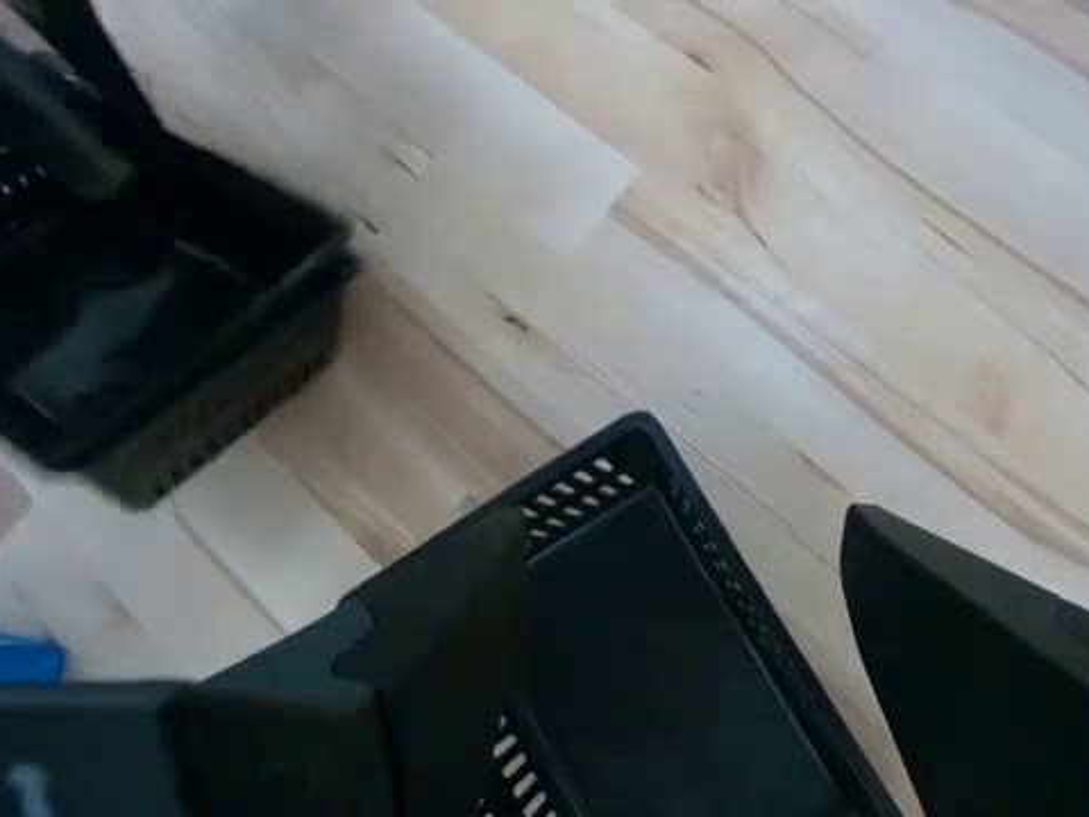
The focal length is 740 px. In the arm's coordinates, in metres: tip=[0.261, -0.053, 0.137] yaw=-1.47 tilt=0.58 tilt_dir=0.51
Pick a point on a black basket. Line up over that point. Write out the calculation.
Black basket: at (672, 718)
Spot straight below the gripper: (770, 537)
Offset right in the picture ≈ -0.033 m
Offset up in the picture ≈ -0.060 m
Picture right, in the arm's axes = (cos(yaw), sin(yaw)) = (cos(-1.47), sin(-1.47)) = (0.101, -0.995)
Picture up, in the arm's axes = (-sin(yaw), cos(yaw)) = (0.995, 0.101)
Move = offset right × picture right + offset up × picture up = -0.033 × (0.101, -0.995) + (-0.060) × (0.995, 0.101) = (-0.063, 0.027) m
Goal = tip + move = (0.261, -0.053) + (-0.063, 0.027) = (0.198, -0.026) m
Distance to move = √((-0.063)² + 0.027²) = 0.069 m
Lined up before moving (within 0.02 m)? 0.069 ≥ 0.02, so no
